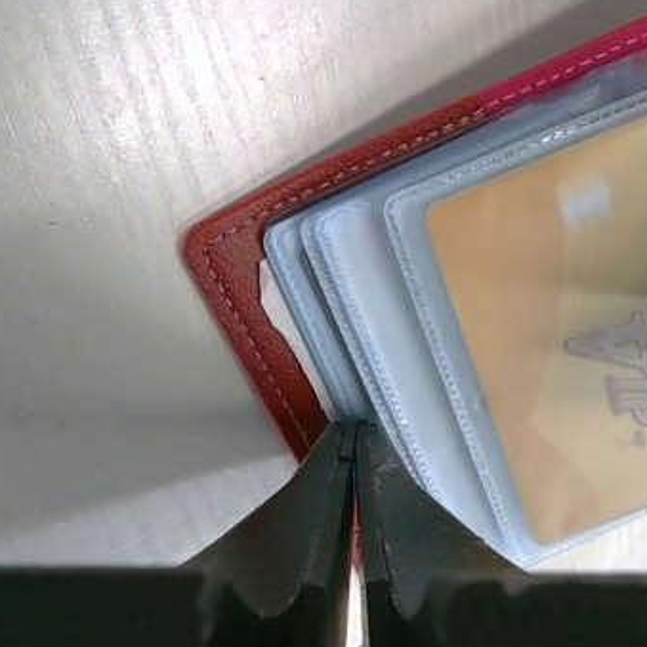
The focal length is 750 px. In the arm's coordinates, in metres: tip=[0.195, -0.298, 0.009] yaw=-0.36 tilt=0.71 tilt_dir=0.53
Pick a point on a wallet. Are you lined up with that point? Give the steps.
Wallet: pixel (386, 287)
Spot straight below the gripper: (344, 432)
Error right in the image ≈ 0.000 m
Error up in the image ≈ 0.033 m
Image right, in the arm's axes = (cos(yaw), sin(yaw)) = (cos(-0.36), sin(-0.36)) = (0.936, -0.352)
Image up, in the arm's axes = (-sin(yaw), cos(yaw)) = (0.352, 0.936)
Move = error right · image right + error up · image up = 0.000 · (0.936, -0.352) + 0.033 · (0.352, 0.936) = (0.012, 0.031) m
New position = tip + move = (0.195, -0.298) + (0.012, 0.031) = (0.207, -0.267) m
Length of the move = √(0.012² + 0.031²) = 0.033 m
Lined up (within 0.02 m)? 0.033 ≥ 0.02, so no
